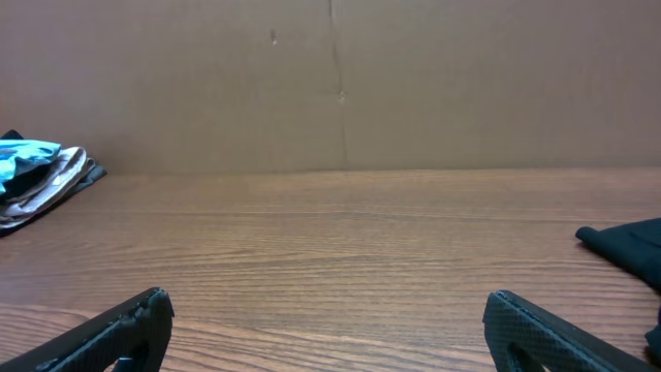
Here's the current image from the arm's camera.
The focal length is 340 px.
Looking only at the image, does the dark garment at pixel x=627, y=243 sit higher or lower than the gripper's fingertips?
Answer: In the image, the dark garment at pixel x=627, y=243 appears higher than the gripper's fingertips.
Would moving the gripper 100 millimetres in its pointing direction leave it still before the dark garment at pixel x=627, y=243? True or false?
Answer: True.
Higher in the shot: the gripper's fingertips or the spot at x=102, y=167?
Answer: In the shot, the spot at x=102, y=167 appears higher than the gripper's fingertips.
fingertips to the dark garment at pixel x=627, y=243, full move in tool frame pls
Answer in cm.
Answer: The TCP reaches the dark garment at pixel x=627, y=243 after a tool-frame translation of 31.8 centimetres to the right, 13.3 centimetres down and 22.7 centimetres forward.
